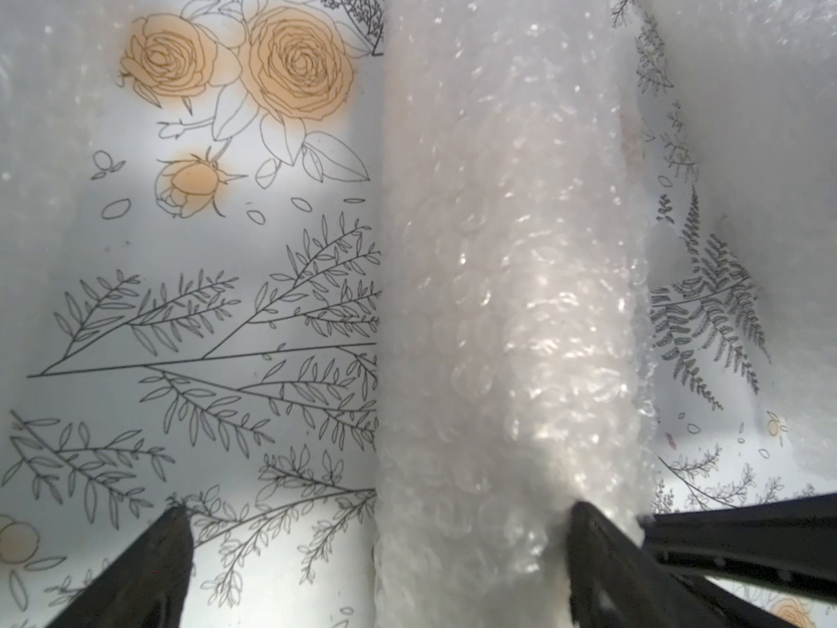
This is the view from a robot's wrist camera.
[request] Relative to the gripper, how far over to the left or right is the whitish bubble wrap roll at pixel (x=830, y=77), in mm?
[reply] right: 171
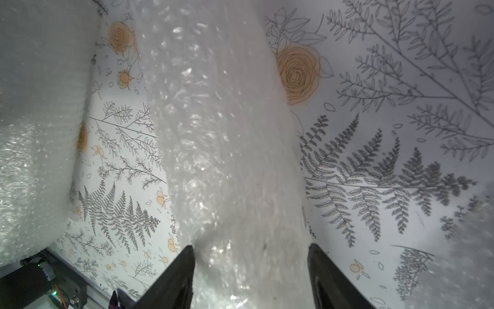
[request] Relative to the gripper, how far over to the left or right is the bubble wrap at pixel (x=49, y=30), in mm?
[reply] left: 177
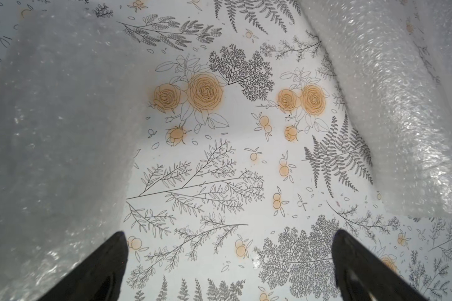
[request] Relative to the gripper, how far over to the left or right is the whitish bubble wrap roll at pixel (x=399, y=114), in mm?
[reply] right: 191
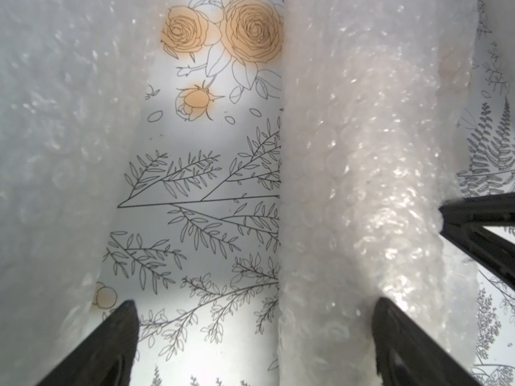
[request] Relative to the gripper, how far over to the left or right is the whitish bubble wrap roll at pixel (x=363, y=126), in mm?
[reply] right: 45
